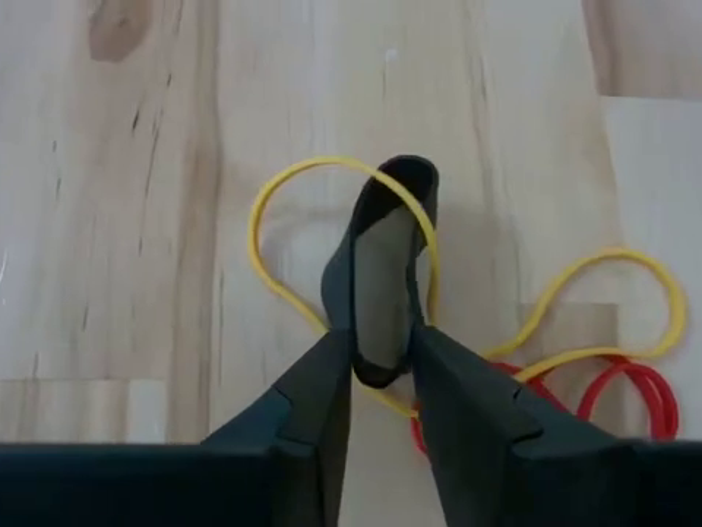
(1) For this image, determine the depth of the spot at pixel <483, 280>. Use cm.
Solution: The spot at pixel <483, 280> sits about 13.6cm away.
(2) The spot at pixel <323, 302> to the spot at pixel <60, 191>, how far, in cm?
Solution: ~7.8cm
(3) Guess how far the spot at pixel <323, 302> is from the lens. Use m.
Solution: About 0.125m from the camera.
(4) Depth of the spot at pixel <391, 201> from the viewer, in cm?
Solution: Estimated at 11.2cm.
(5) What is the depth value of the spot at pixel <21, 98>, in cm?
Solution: Around 13.3cm.
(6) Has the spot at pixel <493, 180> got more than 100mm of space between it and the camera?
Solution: yes
